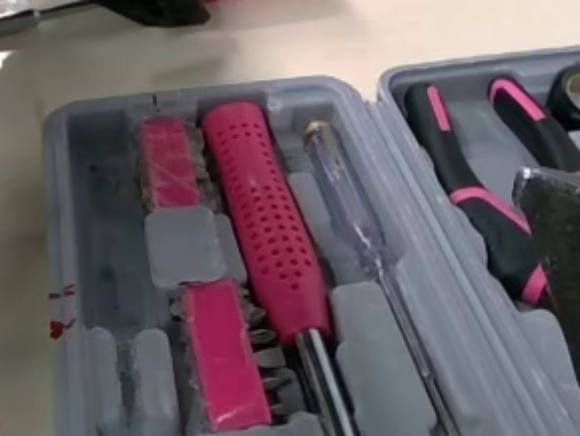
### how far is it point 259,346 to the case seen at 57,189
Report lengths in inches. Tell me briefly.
About 3.4 inches, straight-line.

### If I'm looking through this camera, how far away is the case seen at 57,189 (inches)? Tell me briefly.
Around 10.2 inches.

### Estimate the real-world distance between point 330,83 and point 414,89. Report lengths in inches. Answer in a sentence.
I get 1.3 inches.

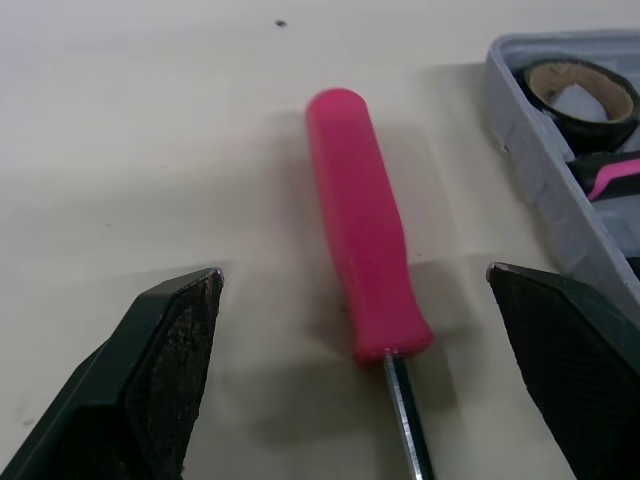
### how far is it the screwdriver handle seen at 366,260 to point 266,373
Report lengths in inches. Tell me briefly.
About 1.5 inches, straight-line.

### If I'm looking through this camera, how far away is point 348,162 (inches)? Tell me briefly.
Around 4.5 inches.

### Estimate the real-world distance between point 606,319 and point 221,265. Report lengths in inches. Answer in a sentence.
I get 3.5 inches.

